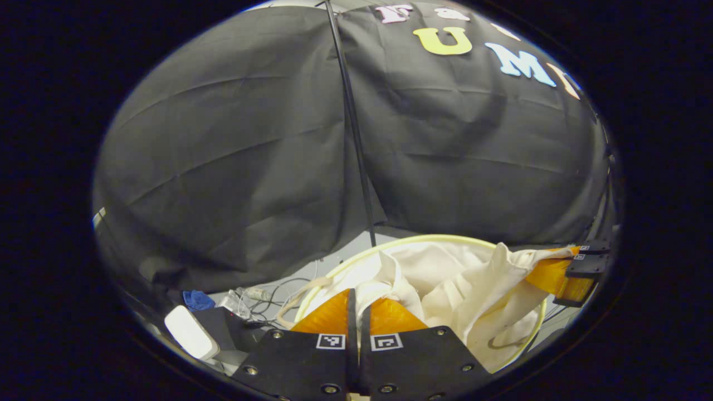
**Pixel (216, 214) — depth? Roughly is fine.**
Pixel (216, 214) sits about 25 inches away.

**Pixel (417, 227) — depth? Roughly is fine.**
Pixel (417, 227) sits about 42 inches away.

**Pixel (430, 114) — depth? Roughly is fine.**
Pixel (430, 114) sits about 26 inches away.

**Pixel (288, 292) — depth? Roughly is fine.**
Pixel (288, 292) sits about 31 inches away.

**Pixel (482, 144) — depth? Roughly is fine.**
Pixel (482, 144) sits about 24 inches away.

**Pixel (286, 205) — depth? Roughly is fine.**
Pixel (286, 205) sits about 33 inches away.

